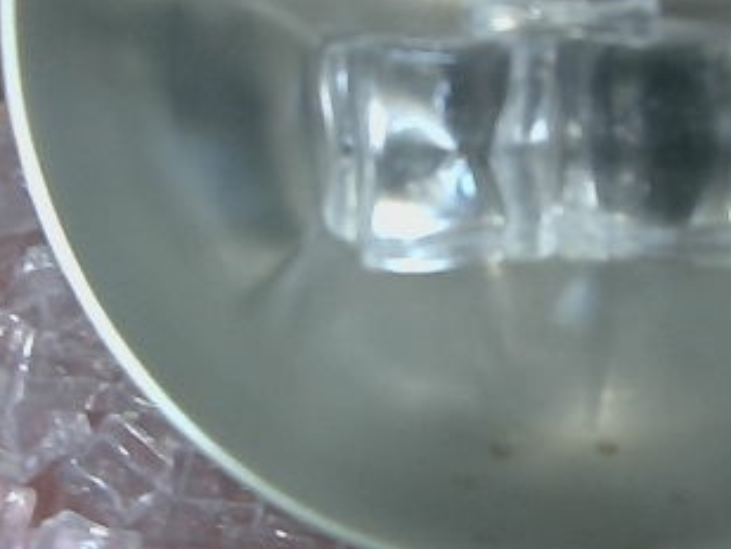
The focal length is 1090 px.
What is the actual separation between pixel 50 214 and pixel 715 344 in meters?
0.061

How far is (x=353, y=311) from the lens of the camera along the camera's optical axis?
0.335 feet

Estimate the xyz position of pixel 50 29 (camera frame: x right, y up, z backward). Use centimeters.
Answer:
(-2.8, 2.2, -10.0)

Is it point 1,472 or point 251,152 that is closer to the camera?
point 251,152

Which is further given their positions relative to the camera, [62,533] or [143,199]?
[62,533]

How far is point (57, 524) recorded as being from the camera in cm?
28.9

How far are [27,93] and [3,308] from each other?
0.178 meters

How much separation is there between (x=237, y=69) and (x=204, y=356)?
0.027 metres

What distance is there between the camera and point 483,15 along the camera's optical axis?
101 mm

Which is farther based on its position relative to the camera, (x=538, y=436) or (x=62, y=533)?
(x=62, y=533)

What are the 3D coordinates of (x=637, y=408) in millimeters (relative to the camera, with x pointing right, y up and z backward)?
(25, -12, -98)

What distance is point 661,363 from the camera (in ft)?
0.324

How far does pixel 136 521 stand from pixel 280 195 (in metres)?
0.211

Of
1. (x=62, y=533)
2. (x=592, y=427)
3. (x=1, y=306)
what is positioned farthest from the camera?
(x=62, y=533)

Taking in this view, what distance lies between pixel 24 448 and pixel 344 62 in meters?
0.206

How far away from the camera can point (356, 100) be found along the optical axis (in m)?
0.102

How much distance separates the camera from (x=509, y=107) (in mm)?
100

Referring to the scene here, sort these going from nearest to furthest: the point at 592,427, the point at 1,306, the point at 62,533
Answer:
the point at 592,427, the point at 1,306, the point at 62,533

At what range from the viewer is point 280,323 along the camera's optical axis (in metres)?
0.101

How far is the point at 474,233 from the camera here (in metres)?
0.102

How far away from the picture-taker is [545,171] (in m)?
0.101

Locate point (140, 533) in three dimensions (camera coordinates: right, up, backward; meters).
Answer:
(-0.059, -0.068, -0.296)
